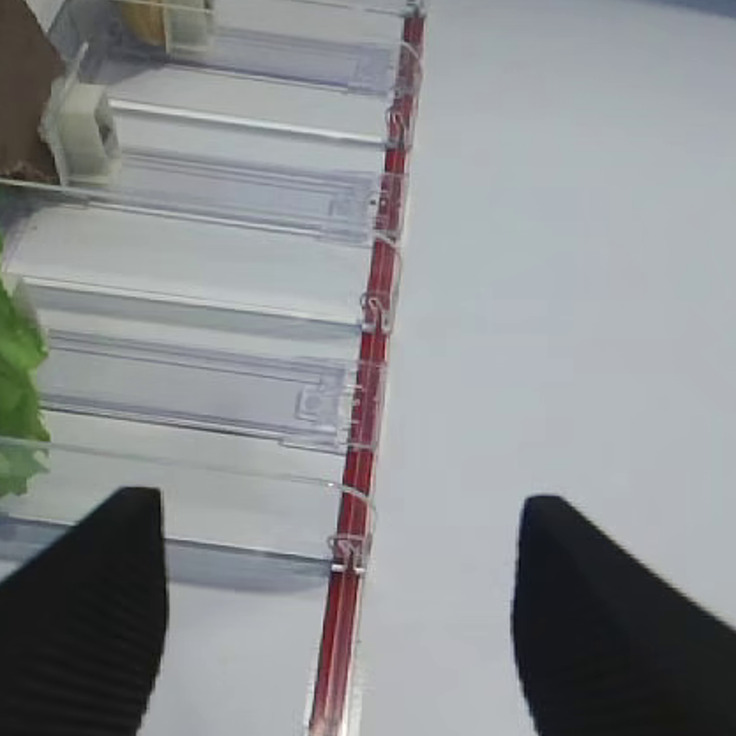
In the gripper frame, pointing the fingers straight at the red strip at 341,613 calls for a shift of 2mm left and 115mm down.
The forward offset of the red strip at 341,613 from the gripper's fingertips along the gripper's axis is 129mm.
